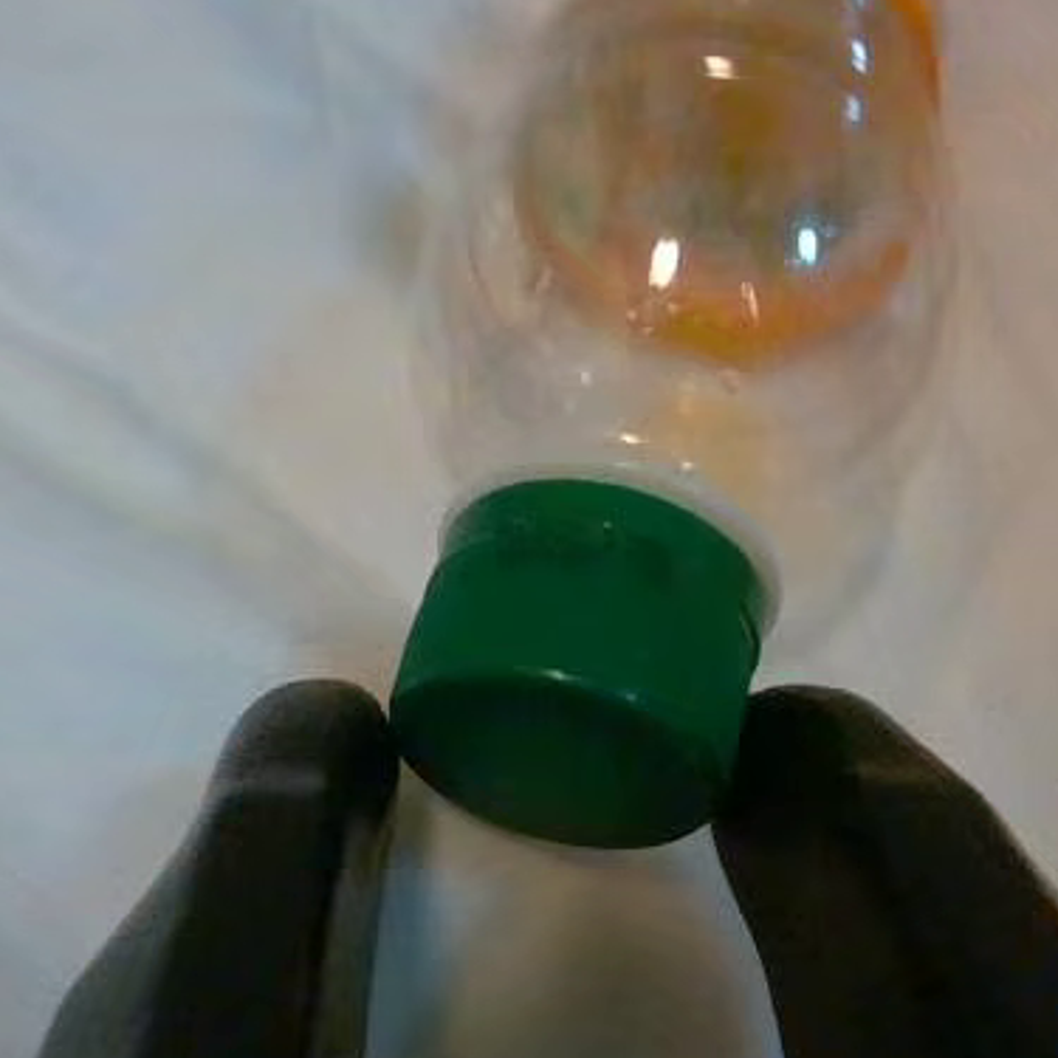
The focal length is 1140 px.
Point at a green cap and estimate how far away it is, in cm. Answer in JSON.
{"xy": [568, 684], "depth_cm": 8.8}
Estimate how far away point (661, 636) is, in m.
0.09
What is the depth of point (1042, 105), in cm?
16.6
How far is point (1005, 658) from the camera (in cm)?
12.7
